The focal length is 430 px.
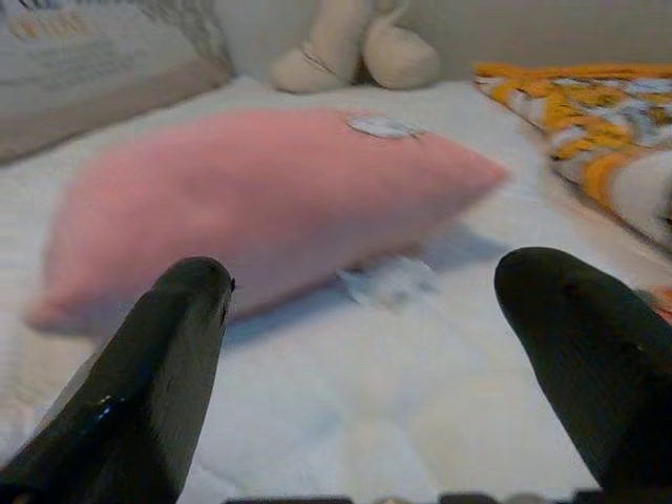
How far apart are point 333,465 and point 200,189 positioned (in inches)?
7.98

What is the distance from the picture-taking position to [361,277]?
1.253 feet

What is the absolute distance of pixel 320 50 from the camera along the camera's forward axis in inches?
42.89

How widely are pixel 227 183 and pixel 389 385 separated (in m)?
0.183

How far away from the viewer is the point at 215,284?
9.2 cm

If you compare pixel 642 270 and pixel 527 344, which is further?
pixel 642 270

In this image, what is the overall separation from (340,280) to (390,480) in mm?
170

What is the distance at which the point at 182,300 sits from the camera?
0.076m

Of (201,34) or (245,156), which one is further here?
(201,34)

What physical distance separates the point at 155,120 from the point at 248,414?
861 mm

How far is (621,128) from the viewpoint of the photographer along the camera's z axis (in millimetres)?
541

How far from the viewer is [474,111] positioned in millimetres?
868

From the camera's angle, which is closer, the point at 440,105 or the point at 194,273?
the point at 194,273

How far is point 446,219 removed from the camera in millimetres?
374

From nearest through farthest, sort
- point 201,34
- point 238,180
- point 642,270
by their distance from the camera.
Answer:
point 238,180 → point 642,270 → point 201,34

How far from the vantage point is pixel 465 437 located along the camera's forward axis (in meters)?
0.260

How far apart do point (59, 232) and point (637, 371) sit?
332mm

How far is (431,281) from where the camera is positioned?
1.255 ft

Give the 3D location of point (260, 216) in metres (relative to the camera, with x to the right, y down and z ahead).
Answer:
(-0.054, -0.023, 0.310)

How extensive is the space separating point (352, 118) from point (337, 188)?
10.3 cm

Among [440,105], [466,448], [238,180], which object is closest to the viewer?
[466,448]

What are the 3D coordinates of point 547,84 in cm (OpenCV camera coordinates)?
(39.8, -30.9, 80.0)

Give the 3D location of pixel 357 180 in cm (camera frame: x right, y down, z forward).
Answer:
(1.7, -5.4, 33.3)
